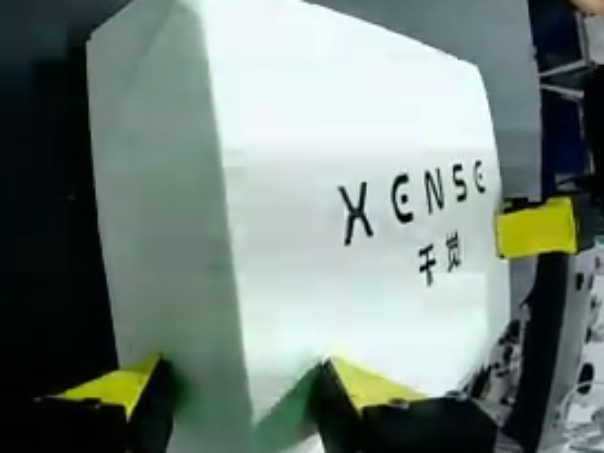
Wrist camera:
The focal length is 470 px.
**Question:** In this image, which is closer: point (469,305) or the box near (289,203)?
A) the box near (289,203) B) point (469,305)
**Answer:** A)

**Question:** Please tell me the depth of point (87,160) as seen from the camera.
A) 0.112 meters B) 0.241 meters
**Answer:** A)

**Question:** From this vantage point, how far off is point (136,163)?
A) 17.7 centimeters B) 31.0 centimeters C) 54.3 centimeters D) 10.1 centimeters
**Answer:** D)

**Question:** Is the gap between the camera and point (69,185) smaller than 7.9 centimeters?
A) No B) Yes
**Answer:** A)

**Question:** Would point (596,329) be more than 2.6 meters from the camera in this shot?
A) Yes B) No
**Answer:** A)

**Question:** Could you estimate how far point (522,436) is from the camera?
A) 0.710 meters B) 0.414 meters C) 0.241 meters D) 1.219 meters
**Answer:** D)

